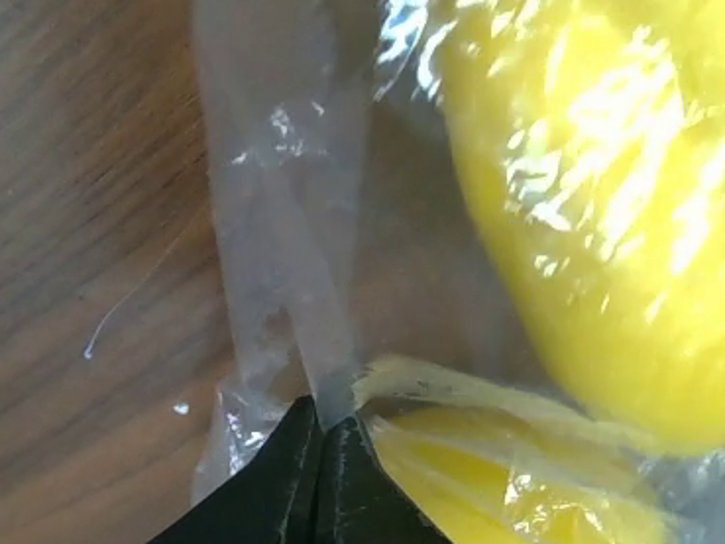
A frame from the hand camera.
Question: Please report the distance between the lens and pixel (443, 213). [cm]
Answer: roughly 15.8 cm

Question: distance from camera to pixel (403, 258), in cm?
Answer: roughly 16.6 cm

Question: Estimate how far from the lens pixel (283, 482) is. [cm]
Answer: roughly 9.9 cm

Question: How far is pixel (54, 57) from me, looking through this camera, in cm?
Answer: roughly 13.4 cm

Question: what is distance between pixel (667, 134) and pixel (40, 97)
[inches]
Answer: roughly 4.2 in

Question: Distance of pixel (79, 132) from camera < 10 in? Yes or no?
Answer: yes

